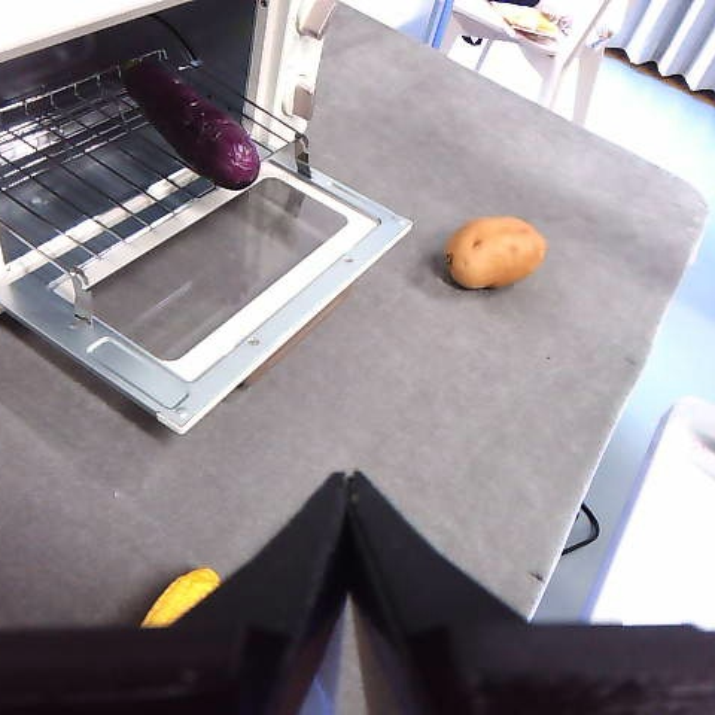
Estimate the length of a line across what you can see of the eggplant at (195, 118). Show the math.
True span ≈ 4.3 cm
Edge pixels: (170, 144), (211, 103)
Apparent span = sqrt((211 - 170)^2 + (144 - 103)^2) = 58 px
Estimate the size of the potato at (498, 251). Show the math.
True span ≈ 8.8 cm
Edge pixels: (445, 255), (545, 248)
Apparent span = sqrt((545 - 445)^2 + (255 - 248)^2) = 100 px
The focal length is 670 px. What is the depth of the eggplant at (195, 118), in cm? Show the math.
Depth = focal length * true span / apparent span = 670 * 4.3 / 58 = 49.7 cm
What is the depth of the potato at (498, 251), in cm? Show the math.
Depth = focal length * true span / apparent span = 670 * 8.8 / 100 = 59.0 cm
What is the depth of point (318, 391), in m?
0.501
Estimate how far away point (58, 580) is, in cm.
37.6
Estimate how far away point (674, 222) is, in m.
0.762
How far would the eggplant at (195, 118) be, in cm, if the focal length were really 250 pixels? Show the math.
Depth = focal length * true span / apparent span = 250 * 4.3 / 58 = 18.5 cm
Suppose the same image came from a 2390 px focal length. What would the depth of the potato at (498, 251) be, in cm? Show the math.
Depth = focal length * true span / apparent span = 2390 * 8.8 / 100 = 210.3 cm
